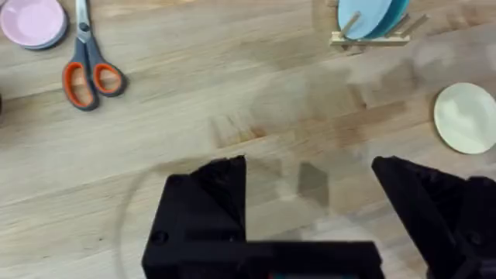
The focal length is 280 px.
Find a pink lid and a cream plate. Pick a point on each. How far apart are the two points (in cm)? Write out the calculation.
Pink lid: at (33, 22), depth ~ 38.7 cm
Cream plate: at (466, 118), depth ~ 44.6 cm
Difference across the image ~ 65.4 cm
Depth difference = 44.6 - 38.7 = 5.9 cm
Distance = sqrt(difference across the image**2 + depth difference**2) = sqrt(65.4**2 + 5.9**2) = 65.7 cm
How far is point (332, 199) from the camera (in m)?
0.409
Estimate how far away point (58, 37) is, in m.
0.388
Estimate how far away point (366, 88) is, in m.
0.441
